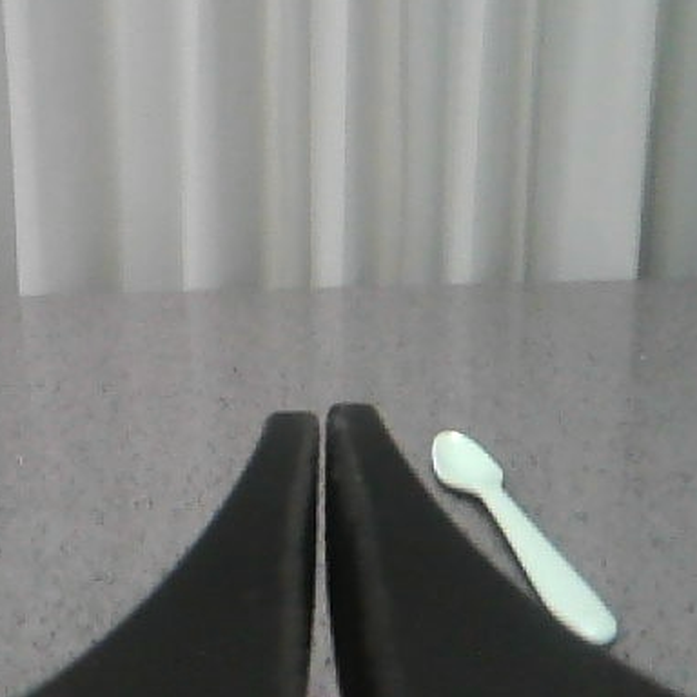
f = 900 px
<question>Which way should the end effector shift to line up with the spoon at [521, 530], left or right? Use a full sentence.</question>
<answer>The lateral correction needed for the spoon at [521, 530] is to the right.</answer>
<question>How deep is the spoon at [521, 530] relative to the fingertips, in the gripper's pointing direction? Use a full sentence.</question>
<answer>In the gripper's forward direction, the gap from the tips to the spoon at [521, 530] measures 8.7 in.</answer>
